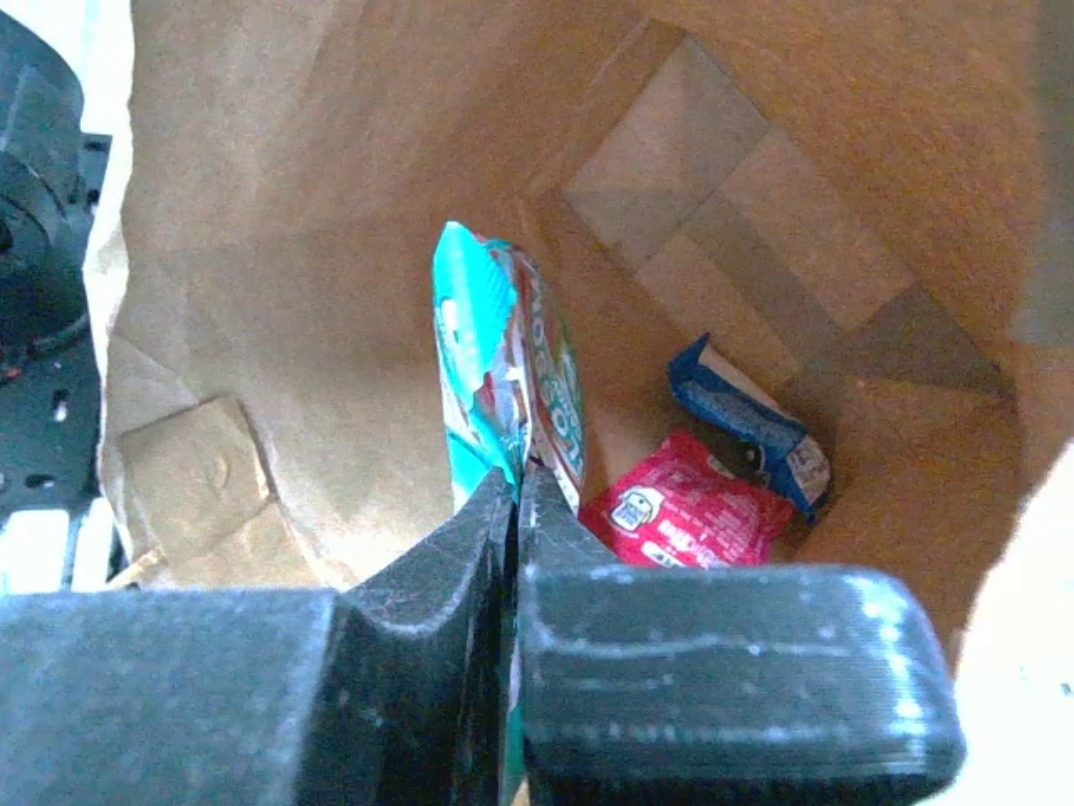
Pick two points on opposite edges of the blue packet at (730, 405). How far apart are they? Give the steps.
True size ≈ 11.1 cm
Edges: (677, 354), (827, 496)
Size in the image = √((827 − 677)² + (496 − 354)²) = 207 px
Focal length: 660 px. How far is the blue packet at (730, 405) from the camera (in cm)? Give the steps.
Distance = focal length × true size ÷ size in the image = 660 × 11.1 ÷ 207 = 35.4 cm
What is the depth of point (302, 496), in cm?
23.7
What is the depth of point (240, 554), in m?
0.217
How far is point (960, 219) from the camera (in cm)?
24.3
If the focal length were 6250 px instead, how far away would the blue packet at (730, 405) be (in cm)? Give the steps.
Distance = focal length × true size ÷ size in the image = 6250 × 11.1 ÷ 207 = 335.1 cm
